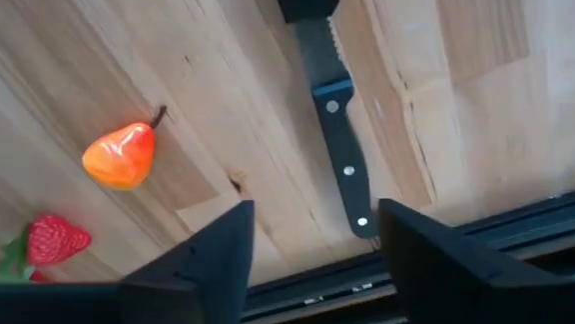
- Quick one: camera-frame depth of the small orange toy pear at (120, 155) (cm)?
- 16.1 cm
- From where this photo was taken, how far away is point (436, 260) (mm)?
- 72 mm
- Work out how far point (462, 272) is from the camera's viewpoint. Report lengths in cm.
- 6.3 cm
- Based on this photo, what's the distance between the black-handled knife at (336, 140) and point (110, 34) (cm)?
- 11.8 cm
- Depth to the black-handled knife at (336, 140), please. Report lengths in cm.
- 16.3 cm
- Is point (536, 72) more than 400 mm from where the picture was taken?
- no
